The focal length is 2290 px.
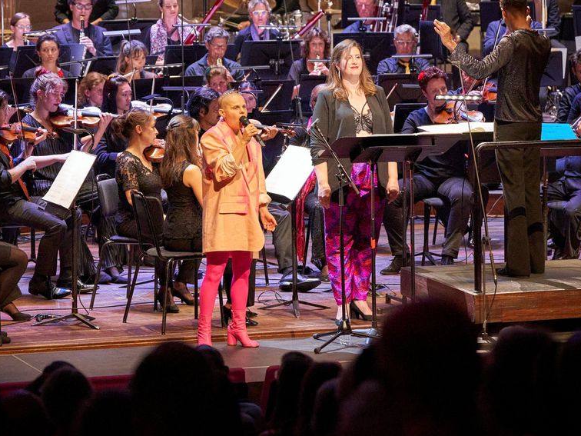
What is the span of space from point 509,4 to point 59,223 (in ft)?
13.8

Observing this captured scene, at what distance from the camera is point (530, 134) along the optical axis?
1141 centimetres

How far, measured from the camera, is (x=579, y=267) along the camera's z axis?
494 inches

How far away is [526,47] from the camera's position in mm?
11304

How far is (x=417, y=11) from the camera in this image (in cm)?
2171

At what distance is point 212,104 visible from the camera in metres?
14.2

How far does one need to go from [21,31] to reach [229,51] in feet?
6.70

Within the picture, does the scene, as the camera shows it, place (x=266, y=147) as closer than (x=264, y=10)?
Yes

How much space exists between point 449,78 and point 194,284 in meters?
6.97

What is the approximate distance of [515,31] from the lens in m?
11.4

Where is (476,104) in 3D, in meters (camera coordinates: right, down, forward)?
(1.43, -0.88, 17.65)

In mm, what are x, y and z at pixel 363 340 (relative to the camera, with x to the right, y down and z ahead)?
(385, 641, 12039)

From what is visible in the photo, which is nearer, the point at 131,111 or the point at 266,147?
the point at 131,111

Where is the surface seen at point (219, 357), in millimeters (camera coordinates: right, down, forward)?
(-211, 412, 6782)

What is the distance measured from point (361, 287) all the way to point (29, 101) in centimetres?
456

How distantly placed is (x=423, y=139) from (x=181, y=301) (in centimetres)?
430

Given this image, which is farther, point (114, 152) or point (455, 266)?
point (114, 152)

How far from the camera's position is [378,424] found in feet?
15.4

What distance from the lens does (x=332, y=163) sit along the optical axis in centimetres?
1224

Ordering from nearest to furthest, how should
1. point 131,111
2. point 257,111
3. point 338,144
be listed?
point 338,144 < point 131,111 < point 257,111

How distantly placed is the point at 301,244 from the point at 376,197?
130 inches

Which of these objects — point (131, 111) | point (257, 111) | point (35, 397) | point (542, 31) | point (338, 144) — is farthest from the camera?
point (542, 31)

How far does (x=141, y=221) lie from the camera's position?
13.6m
